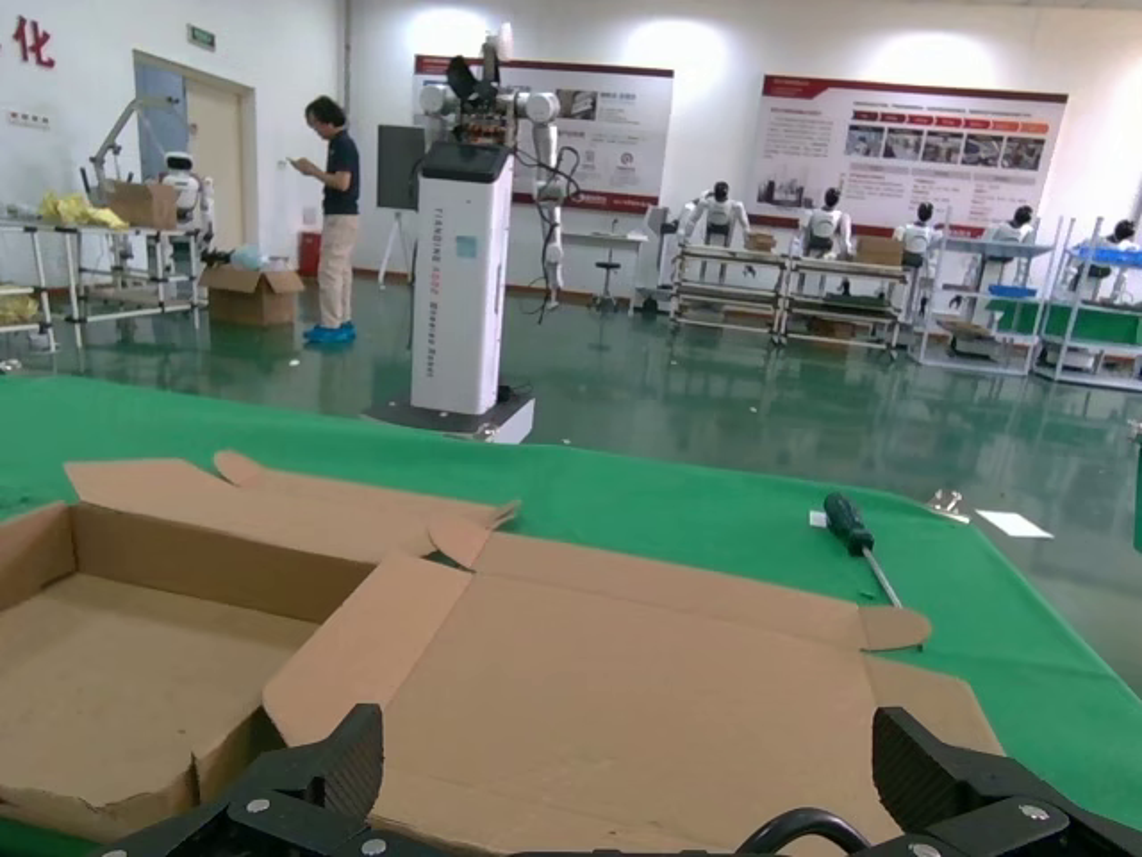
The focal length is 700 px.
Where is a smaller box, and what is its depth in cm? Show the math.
Position in the image: (256, 299)
Edges: (210, 293), (295, 301)
Size in pixels = √((295 - 210)² + (301 - 293)²) = 85 px
Real size ≈ 60.2 cm
Distance from the camera = focal length × real size / size in pixels = 700 × 60.2 / 85 = 495.8 cm
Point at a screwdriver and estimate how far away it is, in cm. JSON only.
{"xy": [843, 516], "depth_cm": 66.6}
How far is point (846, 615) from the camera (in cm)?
42.9
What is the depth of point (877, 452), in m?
3.56
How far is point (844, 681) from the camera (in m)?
0.37
